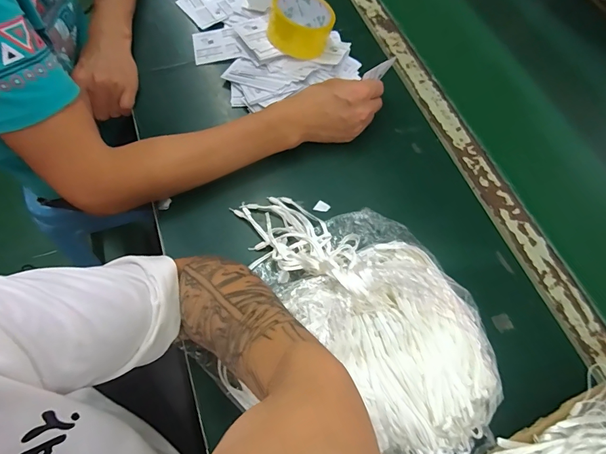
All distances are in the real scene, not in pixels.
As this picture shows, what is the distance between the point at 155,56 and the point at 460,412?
2.050 feet

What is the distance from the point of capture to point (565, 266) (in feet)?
1.524

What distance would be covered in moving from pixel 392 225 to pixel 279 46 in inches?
12.70

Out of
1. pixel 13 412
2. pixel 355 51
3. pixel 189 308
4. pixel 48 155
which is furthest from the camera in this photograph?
pixel 355 51

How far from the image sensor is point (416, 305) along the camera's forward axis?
389 mm

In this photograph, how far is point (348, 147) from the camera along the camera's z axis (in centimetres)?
51.4

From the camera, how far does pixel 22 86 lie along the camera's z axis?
1.108ft

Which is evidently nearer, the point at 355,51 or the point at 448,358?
the point at 448,358

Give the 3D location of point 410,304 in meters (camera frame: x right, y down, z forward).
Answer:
(0.110, 0.080, 0.384)

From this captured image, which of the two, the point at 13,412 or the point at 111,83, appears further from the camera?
the point at 111,83

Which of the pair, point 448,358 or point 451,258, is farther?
point 451,258

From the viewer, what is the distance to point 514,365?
400 mm

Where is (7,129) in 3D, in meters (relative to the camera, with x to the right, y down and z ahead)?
(-0.288, -0.095, 0.355)

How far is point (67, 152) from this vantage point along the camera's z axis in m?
0.376

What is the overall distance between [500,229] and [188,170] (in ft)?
1.275

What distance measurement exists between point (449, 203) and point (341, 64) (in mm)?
267

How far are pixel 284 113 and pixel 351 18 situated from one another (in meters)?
0.290

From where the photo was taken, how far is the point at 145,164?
1.359ft

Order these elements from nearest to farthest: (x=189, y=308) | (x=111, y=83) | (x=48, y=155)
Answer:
(x=189, y=308) < (x=48, y=155) < (x=111, y=83)

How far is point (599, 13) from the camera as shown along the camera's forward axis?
0.705 meters

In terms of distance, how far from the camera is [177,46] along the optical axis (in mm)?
587

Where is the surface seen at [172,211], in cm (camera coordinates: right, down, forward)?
(-16.6, -1.9, 46.8)

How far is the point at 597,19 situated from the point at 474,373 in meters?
0.739
